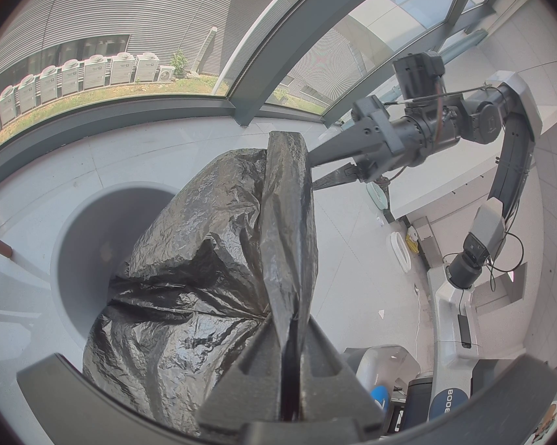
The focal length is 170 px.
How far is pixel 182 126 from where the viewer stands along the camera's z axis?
0.557 metres

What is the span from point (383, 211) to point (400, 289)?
97.5cm

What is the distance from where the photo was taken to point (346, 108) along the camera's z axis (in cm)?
168.3

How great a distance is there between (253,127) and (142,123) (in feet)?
1.846

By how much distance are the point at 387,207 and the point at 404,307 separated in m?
1.146

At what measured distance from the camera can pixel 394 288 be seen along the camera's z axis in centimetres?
117.9

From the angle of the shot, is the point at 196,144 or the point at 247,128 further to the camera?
the point at 247,128

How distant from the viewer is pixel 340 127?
7.687 feet

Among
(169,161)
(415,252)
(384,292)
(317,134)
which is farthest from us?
(415,252)

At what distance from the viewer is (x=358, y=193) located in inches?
58.99

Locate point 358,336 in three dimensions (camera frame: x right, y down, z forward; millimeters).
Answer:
(380, 551, 668)

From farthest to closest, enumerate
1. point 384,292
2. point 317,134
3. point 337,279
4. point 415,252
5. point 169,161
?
point 415,252 → point 317,134 → point 384,292 → point 337,279 → point 169,161

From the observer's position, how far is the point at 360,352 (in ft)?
1.214

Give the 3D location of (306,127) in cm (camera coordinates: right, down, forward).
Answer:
(24.7, -84.7, 139.0)

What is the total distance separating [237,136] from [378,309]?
1259 mm

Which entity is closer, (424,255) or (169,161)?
(169,161)

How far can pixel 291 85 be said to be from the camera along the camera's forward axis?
979mm

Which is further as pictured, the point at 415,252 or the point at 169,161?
the point at 415,252

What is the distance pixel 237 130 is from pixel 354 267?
94.8cm

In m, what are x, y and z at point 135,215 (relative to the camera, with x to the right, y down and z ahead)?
(-0.211, -0.011, 0.207)

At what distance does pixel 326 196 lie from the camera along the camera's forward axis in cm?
102.4

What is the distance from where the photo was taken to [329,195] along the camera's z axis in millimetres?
1064

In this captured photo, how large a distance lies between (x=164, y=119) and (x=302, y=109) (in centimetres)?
129.6
